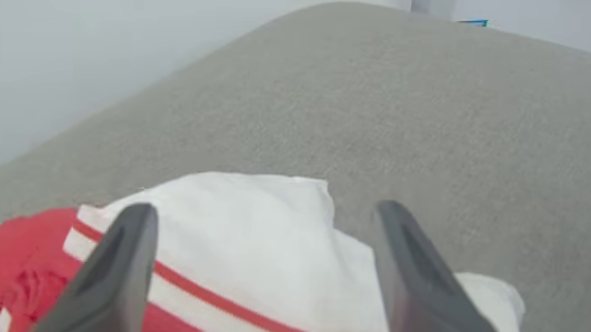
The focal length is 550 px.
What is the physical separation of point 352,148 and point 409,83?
108 millimetres

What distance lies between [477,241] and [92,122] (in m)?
0.279

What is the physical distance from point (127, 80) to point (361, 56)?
0.266m

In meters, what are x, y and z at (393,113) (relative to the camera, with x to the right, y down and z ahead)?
(0.069, -0.037, 0.393)

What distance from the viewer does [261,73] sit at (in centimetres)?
45.1

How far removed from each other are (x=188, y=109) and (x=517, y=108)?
24.3 centimetres

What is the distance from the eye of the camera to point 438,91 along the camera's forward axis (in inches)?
16.66

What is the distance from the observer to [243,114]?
1.294ft

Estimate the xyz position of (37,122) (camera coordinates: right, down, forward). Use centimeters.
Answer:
(-25.5, -4.3, 52.9)

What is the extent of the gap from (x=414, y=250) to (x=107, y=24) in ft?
1.725

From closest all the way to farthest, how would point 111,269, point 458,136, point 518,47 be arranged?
point 111,269
point 458,136
point 518,47

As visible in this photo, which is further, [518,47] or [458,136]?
[518,47]

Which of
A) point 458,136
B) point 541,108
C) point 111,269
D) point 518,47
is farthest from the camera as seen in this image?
point 518,47

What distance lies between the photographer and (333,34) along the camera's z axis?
521 millimetres

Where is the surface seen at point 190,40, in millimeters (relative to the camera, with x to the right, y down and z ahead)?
(-125, -147, 638)

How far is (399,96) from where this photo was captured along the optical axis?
1.366ft

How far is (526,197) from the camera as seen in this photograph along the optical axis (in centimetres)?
32.1

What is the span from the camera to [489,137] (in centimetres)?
37.1

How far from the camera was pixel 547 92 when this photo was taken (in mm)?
424

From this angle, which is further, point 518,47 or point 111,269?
point 518,47

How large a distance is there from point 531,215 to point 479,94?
137 millimetres

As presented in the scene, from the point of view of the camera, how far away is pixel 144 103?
16.42 inches
